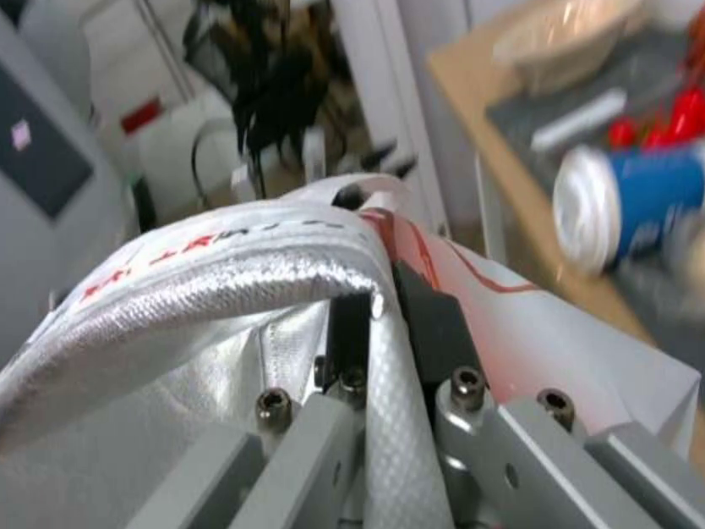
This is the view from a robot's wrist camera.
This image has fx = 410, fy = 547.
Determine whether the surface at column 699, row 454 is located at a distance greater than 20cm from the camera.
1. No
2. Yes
2.
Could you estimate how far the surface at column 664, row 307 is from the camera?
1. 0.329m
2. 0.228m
1.
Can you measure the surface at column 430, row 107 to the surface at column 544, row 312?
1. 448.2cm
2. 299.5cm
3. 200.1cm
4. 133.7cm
4.
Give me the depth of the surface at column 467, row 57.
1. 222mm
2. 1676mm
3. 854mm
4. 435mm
3.
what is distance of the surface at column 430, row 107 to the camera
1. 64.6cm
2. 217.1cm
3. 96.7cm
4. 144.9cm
4.
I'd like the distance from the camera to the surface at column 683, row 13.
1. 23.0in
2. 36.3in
1.
